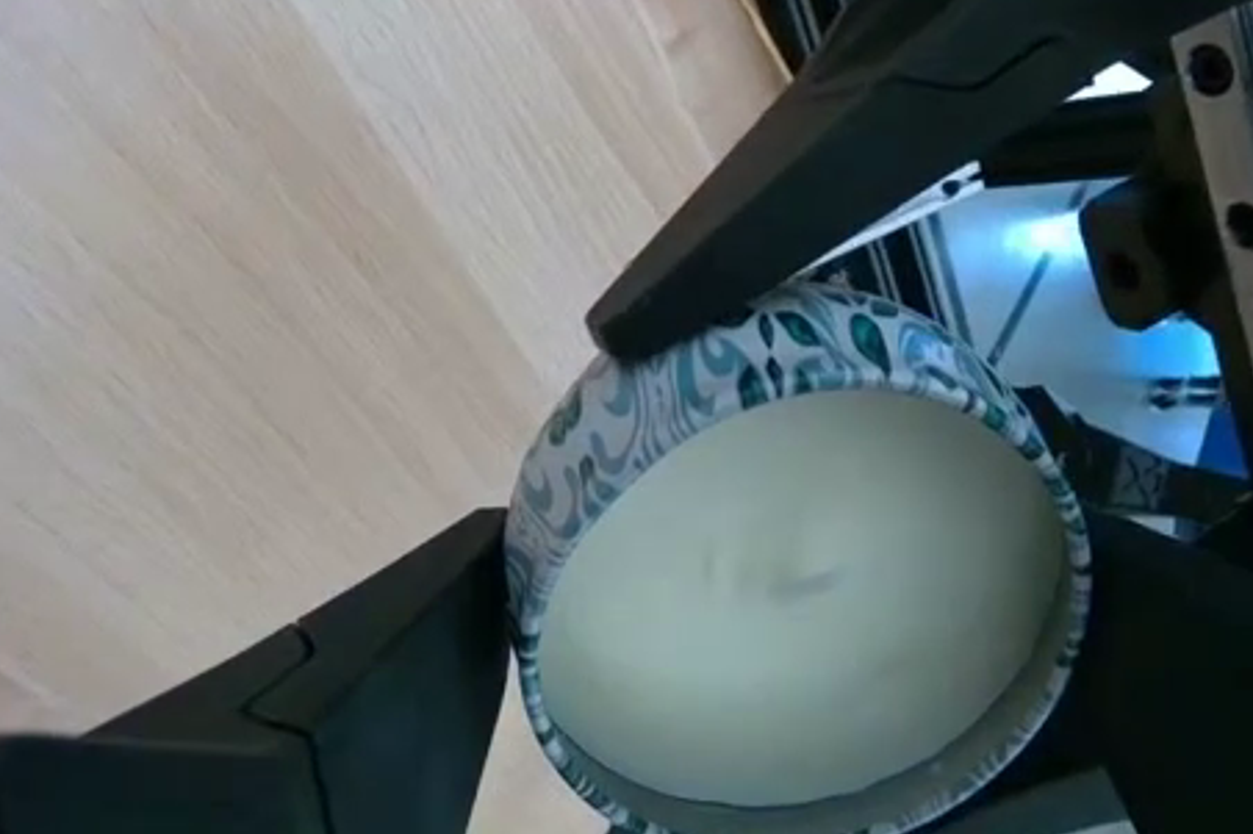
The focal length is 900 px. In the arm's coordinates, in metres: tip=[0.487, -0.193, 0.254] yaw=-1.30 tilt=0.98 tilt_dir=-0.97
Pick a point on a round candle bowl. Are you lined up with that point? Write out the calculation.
Round candle bowl: at (794, 597)
Spot straight below the gripper: (766, 533)
Gap right in the image ≈ -0.010 m (measured in the arm's xy plane; from this camera angle, the point appears right of the landing spot)
Gap up in the image ≈ -0.003 m
Image right, in the arm's axes = (cos(yaw), sin(yaw)) = (cos(-1.30), sin(-1.30)) = (0.267, -0.964)
Image up, in the arm's axes = (-sin(yaw), cos(yaw)) = (0.964, 0.267)
Move = gap right × image right + gap up × image up = -0.010 × (0.267, -0.964) + (-0.003) × (0.964, 0.267) = (-0.006, 0.009) m
Goal = tip + move = (0.487, -0.193) + (-0.006, 0.009) = (0.481, -0.184) m
Distance to move = √((-0.006)² + 0.009²) = 0.011 m
Lined up (within 0.02 m)? 0.011 < 0.02, so yes
